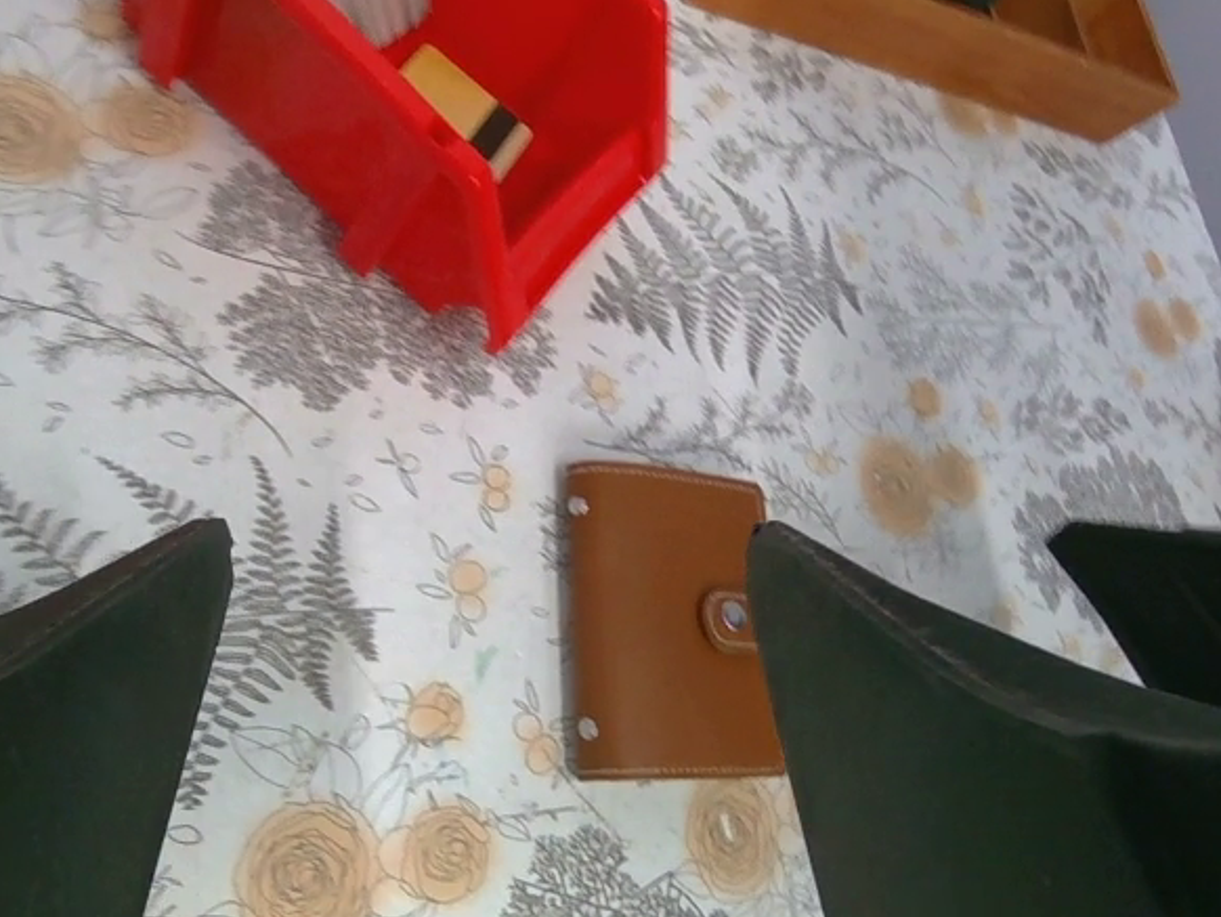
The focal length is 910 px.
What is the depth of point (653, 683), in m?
0.29
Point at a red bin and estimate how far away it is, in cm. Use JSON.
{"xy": [546, 19], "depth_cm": 32.5}
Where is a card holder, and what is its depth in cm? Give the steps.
Pixel: (668, 672)
Edges: (669, 470), (679, 776)
Span in pixels = √((679 - 669)² + (776 - 470)²) = 306 px
Physical span ≈ 10.2 cm
Distance = focal length · physical span / span in pixels = 910 · 10.2 / 306 = 30.3 cm
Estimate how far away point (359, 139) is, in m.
0.27
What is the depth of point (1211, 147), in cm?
66.7
